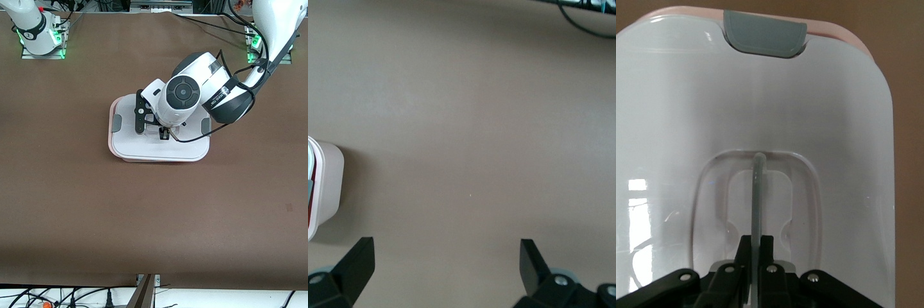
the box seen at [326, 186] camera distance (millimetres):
528
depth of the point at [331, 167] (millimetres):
545
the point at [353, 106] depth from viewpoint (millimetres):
636
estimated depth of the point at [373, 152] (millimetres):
637
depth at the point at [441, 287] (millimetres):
640
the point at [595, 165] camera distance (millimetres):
614
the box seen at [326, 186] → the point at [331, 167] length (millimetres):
43
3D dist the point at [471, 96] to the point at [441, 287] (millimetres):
497
